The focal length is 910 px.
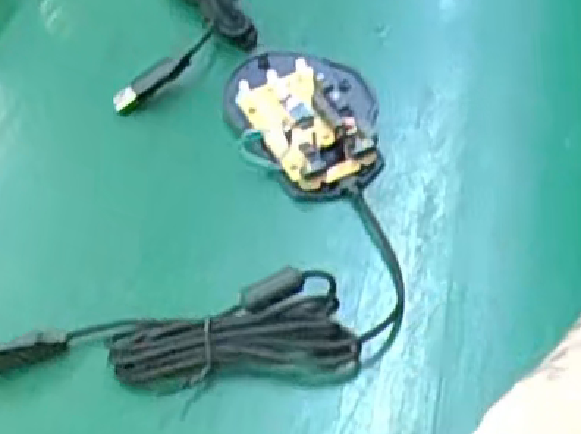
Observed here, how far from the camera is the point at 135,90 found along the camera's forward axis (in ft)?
1.661

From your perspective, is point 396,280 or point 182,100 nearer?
point 396,280

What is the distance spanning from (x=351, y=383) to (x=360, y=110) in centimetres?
15.5

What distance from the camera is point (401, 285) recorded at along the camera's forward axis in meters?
0.404

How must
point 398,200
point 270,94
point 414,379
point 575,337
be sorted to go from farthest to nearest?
point 270,94
point 398,200
point 414,379
point 575,337

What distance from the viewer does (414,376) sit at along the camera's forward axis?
14.67 inches

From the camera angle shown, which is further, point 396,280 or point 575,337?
point 396,280

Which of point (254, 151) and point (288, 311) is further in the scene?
point (254, 151)

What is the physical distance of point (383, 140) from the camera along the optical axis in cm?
46.0

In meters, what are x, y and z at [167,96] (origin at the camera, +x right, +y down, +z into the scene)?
(-0.068, -0.067, 0.507)

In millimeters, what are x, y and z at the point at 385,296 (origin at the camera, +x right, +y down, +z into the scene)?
(42, 36, 401)

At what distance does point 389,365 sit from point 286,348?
4.4 centimetres

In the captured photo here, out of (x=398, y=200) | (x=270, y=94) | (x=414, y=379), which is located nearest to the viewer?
(x=414, y=379)

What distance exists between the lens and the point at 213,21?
54.0cm

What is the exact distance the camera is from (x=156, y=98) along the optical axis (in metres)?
0.507

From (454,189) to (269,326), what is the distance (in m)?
0.123

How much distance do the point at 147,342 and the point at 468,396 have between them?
13.7 cm

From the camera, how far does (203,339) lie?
15.03 inches

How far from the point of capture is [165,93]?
507 mm

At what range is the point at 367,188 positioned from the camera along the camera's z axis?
44.1 cm

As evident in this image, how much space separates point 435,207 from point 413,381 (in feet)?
0.322

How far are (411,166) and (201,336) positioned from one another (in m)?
0.142

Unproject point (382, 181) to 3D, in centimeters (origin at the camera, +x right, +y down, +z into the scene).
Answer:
(4.5, -1.8, 44.5)
